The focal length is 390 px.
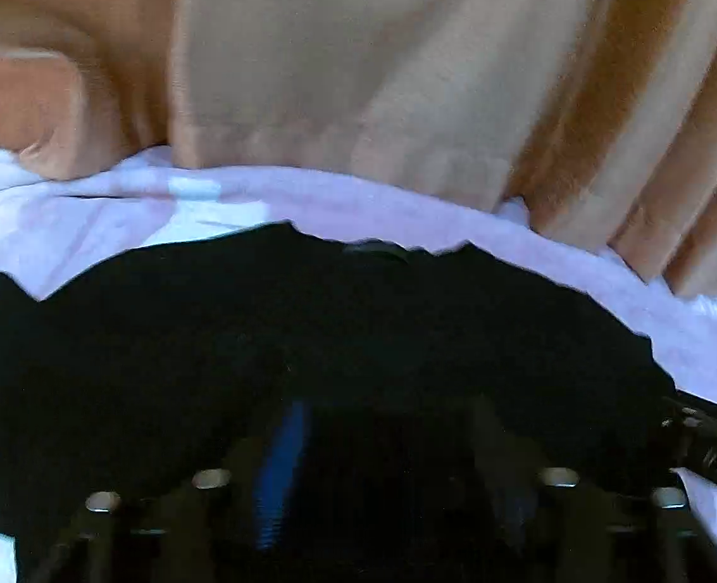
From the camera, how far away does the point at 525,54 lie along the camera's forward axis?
21.1 centimetres

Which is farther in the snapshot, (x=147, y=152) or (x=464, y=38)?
(x=147, y=152)

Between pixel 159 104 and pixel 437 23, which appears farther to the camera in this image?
pixel 159 104

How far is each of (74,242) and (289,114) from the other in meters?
0.205

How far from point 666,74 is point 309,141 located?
284 mm

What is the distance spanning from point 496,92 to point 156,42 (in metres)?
0.265

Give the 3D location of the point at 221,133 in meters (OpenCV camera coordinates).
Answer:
(-0.105, -0.119, 0.269)

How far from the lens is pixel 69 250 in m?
0.259

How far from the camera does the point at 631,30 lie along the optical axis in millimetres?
185

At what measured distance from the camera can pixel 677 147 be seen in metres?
0.249

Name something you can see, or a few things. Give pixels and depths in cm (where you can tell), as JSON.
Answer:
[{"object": "orange curtain", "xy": [383, 17], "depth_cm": 20.2}, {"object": "black garment", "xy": [319, 333]}]

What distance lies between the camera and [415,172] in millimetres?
312

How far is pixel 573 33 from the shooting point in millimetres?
194

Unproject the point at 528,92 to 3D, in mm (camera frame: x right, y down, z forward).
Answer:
(119, -144, 237)

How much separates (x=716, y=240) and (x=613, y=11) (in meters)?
0.258

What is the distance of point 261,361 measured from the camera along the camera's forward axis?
0.216m

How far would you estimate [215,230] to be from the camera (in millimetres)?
307
